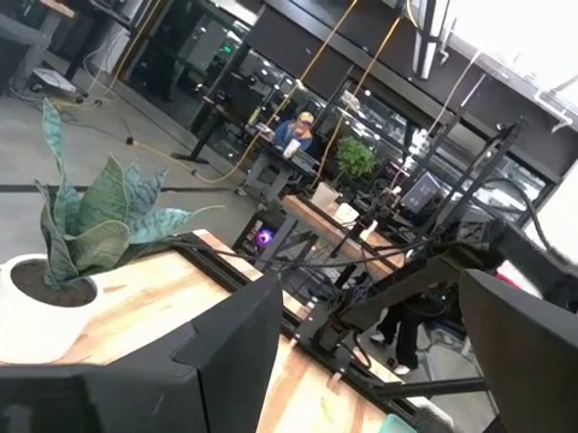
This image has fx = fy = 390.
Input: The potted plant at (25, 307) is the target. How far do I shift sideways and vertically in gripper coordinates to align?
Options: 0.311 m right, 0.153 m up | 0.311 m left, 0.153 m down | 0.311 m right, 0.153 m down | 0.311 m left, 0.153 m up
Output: 0.311 m left, 0.153 m down
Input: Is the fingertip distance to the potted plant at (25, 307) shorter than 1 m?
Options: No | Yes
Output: Yes
